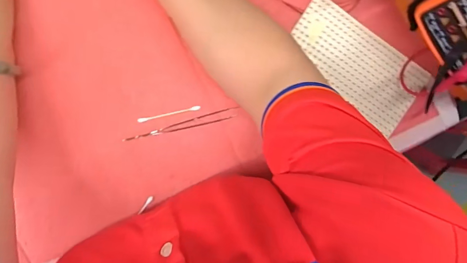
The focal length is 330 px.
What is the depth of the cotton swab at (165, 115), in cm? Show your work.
Edge pixels: (137, 121), (200, 107)
Real size across the view ≈ 7.4 cm
Apparent size = √((200 − 137)² + (121 − 107)²) = 65 px
Depth = focal length × real size / apparent size = 330 × 7.4 / 65 = 37.6 cm
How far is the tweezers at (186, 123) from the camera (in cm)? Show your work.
Edge pixels: (125, 141), (236, 111)
Real size across the view ≈ 13.2 cm
Apparent size = √((236 − 125)² + (141 − 111)²) = 115 px
Depth = focal length × real size / apparent size = 330 × 13.2 / 115 = 37.9 cm
